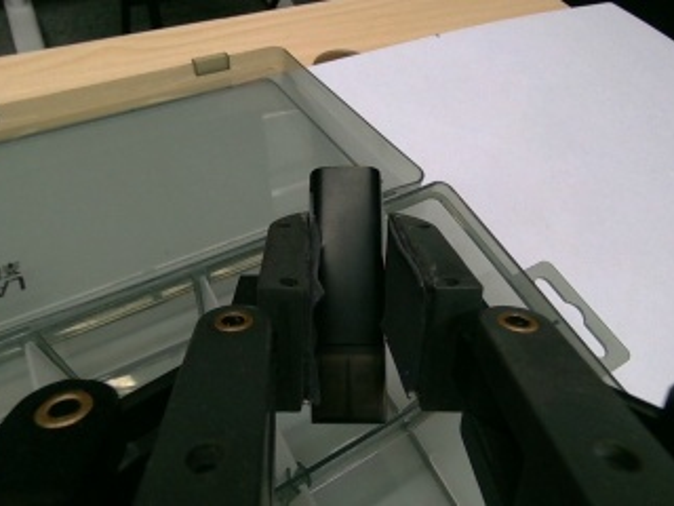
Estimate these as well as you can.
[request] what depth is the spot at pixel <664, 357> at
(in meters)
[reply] 0.198
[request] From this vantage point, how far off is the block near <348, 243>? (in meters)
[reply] 0.097
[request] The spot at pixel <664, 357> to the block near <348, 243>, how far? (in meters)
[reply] 0.176
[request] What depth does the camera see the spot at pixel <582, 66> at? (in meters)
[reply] 0.317
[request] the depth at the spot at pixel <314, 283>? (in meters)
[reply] 0.090
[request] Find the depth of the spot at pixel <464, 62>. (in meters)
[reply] 0.294
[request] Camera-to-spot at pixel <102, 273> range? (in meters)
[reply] 0.165
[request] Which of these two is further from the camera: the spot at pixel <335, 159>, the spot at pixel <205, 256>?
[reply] spot at pixel <335, 159>
